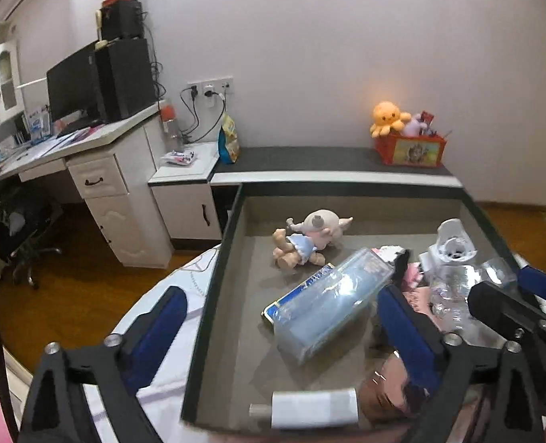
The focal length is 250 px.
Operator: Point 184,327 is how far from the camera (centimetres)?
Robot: Approx. 19 centimetres
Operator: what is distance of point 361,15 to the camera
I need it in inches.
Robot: Approx. 30 inches
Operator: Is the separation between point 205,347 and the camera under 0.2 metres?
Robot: Yes
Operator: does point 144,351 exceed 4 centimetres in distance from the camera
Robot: Yes
